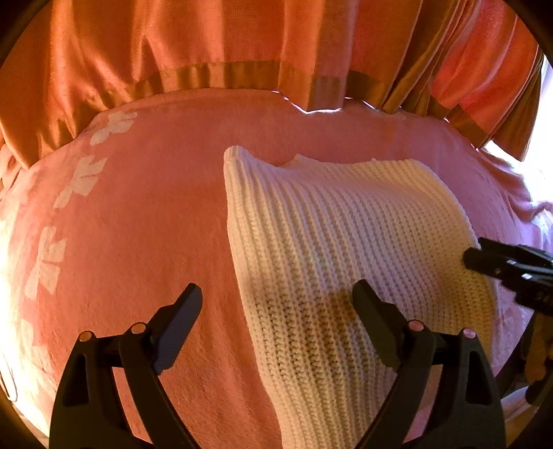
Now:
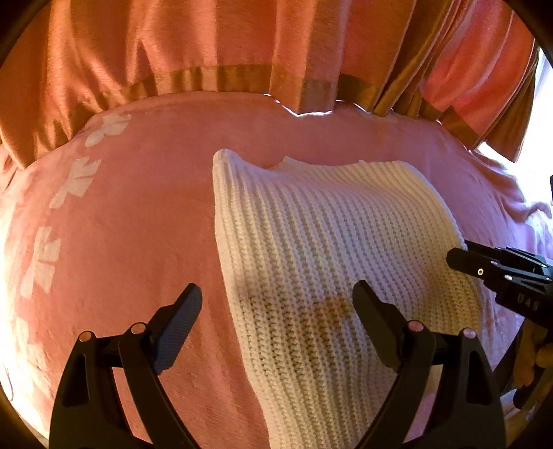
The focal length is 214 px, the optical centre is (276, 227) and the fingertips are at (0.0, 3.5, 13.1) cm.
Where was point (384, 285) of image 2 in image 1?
[401, 287]
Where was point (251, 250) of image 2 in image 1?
[268, 251]
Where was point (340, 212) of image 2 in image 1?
[357, 211]
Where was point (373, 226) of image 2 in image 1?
[390, 226]
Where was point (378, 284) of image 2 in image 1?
[396, 286]
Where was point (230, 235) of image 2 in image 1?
[245, 235]
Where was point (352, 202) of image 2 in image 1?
[368, 201]
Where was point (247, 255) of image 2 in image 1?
[264, 257]
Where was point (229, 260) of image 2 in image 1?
[244, 262]
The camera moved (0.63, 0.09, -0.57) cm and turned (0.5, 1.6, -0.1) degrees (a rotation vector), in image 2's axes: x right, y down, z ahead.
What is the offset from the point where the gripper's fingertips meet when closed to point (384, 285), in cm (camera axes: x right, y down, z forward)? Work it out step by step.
In image 1: (401, 287)
Lens distortion: too large to triangulate
Depth by eye ~ 11.5 cm
Right of the camera ~ 6.6 cm
Down from the camera ~ 3.6 cm
From the fingertips = (right, down, depth) - fingertips = (6.6, 3.6, 11.5) - (0.0, 3.5, 13.1) = (6.6, 0.1, -1.6) cm
Would the fingertips close on that exact spot? no
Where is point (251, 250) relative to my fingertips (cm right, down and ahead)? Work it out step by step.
In image 1: (268, 251)
Lens distortion: small
Corrected for the turn = (268, 251) rotated by (-0.5, -1.6, 0.1) degrees = (262, 253)
Disparity in x = 262 - 251 = 11 px
Pixels from centre = 262 - 276 = -14 px
Depth = (focal length * move right - pixels from centre * move ahead) / disparity = (214 * 0.63 - (-14) * (-0.57)) / 11 = (134.82 - 7.98) / 11 = 126.84 / 11 = 11.5 cm
Right of the camera = (x - centre x) * depth / focal length = (251 - 276) * 11.5 / 214 = -1.3 cm
Down from the camera = (y - centre y) * depth / focal length = (250 - 227) * 11.5 / 214 = 1.2 cm
From the fingertips = (right, down, depth) - fingertips = (-1.3, 1.2, 11.5) - (0.0, 3.5, 13.1) = (-1.3, -2.3, -1.6) cm
Would the fingertips close on that exact spot? no
